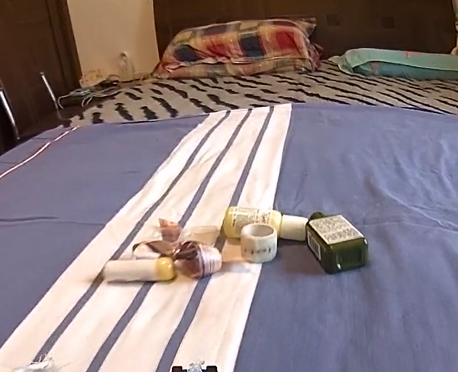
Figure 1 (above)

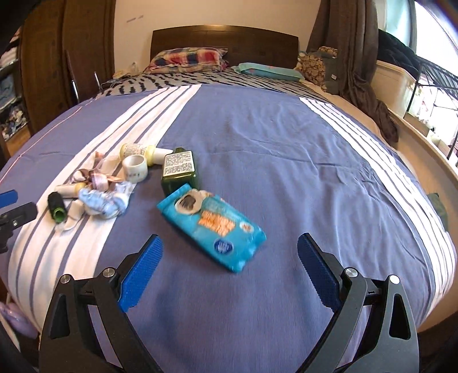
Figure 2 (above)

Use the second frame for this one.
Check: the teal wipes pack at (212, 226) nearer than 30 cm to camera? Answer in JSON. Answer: {"answer": true}
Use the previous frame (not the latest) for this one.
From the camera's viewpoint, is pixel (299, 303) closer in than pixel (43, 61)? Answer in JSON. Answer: {"answer": true}
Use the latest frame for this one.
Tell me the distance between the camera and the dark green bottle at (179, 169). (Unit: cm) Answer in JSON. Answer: {"answer_cm": 19.3}
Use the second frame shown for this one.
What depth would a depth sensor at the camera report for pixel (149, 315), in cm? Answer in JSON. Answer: {"answer_cm": 10.0}
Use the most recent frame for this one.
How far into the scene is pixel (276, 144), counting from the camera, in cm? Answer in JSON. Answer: {"answer_cm": 31.6}
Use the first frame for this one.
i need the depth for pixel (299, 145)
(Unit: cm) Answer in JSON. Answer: {"answer_cm": 67.1}
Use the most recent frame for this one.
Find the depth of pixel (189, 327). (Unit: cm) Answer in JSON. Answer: {"answer_cm": 9.8}
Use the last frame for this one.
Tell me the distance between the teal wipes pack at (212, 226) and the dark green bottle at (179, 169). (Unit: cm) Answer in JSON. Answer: {"answer_cm": 8.4}
